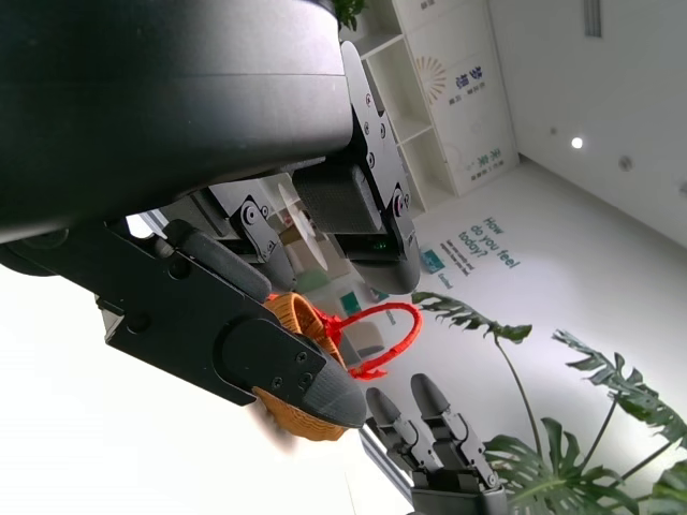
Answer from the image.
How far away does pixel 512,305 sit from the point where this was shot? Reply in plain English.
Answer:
Somewhere near 10.1 feet.
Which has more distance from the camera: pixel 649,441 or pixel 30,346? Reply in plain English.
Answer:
Pixel 649,441 is the farther one.
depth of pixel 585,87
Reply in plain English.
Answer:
That's 9.3 feet.
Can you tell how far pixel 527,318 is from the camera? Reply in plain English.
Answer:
Maybe 9.7 feet.
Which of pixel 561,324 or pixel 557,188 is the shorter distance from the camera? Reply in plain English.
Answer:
Pixel 561,324 is nearer the lens.
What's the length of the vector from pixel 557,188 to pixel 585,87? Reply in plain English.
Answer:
About 3.3 feet, straight-line.
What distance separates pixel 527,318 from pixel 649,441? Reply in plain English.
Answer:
Approximately 3.3 feet.
